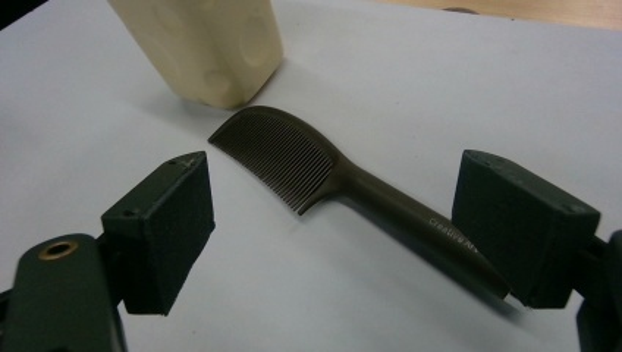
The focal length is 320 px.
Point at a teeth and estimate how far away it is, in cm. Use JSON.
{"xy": [270, 147], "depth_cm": 21.8}
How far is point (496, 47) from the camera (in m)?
0.238
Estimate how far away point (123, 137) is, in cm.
26.3
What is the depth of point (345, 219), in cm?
18.4
